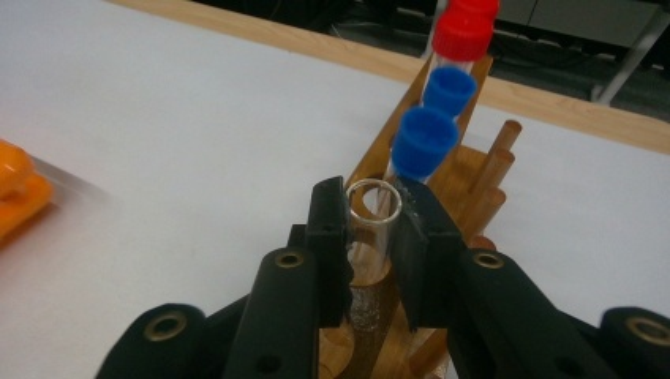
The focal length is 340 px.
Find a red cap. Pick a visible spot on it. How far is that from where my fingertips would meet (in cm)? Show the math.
Where the fingertips would meet: pixel (361, 209), depth ≈ 11.2 cm
Red cap: pixel (463, 30), depth ≈ 12.5 cm
Forward = object depth − fingertip depth = 12.5 − 11.2 = 1.3 cm
Right of the fingertips ≈ 3.8 cm
Down from the fingertips ≈ -6.5 cm
Total distance = √(forward² + right² + down²) = √(1.3² + 3.8² + (-6.5)²) = 7.6 cm
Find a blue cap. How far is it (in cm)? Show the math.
Pixel: (427, 138)
Opposite edges: (413, 178), (435, 111)
Apparent span = √((435 − 413)² + (178 − 111)²) = 71 px
Physical span ≈ 1.7 cm
Depth = focal length × physical span / apparent span = 340 × 1.7 / 71 = 8.1 cm
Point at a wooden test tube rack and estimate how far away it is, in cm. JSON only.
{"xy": [463, 183], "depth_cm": 23.3}
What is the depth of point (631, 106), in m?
1.50
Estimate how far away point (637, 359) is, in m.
0.05
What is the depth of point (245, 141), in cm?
27.5
